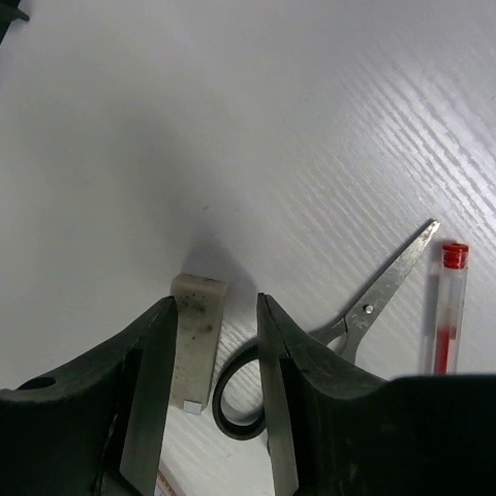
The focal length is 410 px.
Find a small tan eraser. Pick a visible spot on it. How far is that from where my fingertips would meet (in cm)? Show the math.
Where the fingertips would meet: pixel (216, 303), depth ≈ 14.9 cm
Small tan eraser: pixel (196, 339), depth ≈ 15.5 cm
Forward = object depth − fingertip depth = 15.5 − 14.9 = 0.6 cm
Right of the fingertips ≈ -0.7 cm
Down from the fingertips ≈ 1.4 cm
Straight-line distance = √(forward² + right² + down²) = √(0.6² + (-0.7)² + 1.4²) = 1.7 cm
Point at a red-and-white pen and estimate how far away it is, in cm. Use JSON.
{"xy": [448, 306], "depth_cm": 14.9}
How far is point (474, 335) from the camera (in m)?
0.155
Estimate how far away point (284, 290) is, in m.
0.158
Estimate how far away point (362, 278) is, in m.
0.153
